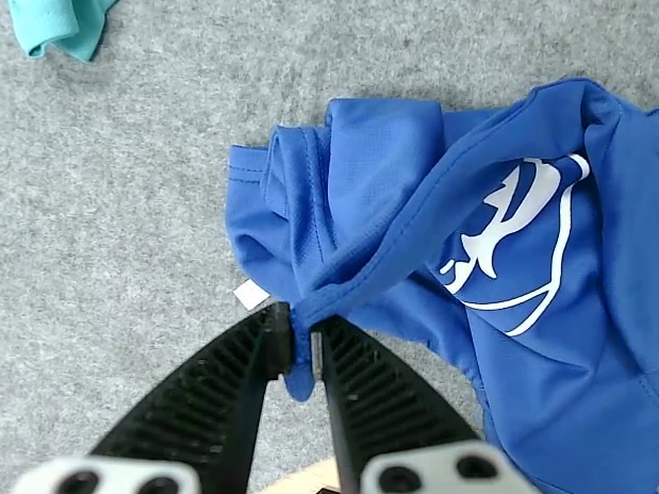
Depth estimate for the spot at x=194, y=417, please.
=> About 8.8 cm from the camera.
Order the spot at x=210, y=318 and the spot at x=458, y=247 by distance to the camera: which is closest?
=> Pretty sure it's the spot at x=458, y=247.
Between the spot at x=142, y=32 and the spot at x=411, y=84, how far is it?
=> The distance is about 13.9 cm.
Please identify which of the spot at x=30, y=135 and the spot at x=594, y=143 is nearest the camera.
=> That would be the spot at x=594, y=143.
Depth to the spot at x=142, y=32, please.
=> 24.1 cm or so.
